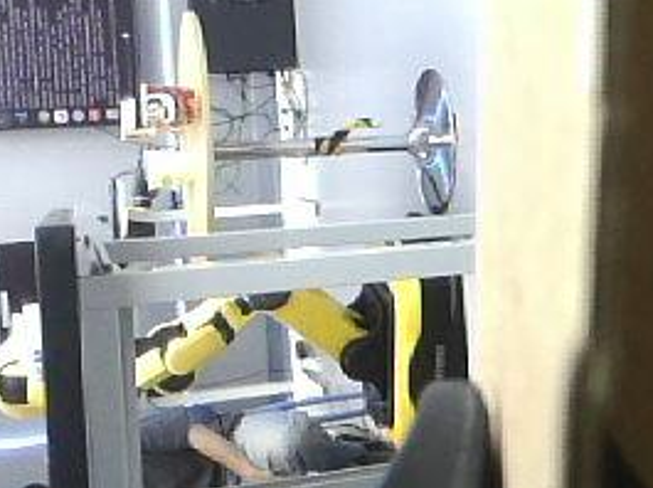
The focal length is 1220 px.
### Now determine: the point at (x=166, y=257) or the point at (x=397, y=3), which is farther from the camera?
the point at (x=397, y=3)

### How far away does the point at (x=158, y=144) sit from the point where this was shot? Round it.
318 cm

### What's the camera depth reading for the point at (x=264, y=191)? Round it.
479 cm

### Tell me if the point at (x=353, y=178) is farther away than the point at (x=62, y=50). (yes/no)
no

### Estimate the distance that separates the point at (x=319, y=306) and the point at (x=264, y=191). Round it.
147 cm

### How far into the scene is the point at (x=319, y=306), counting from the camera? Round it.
339 cm

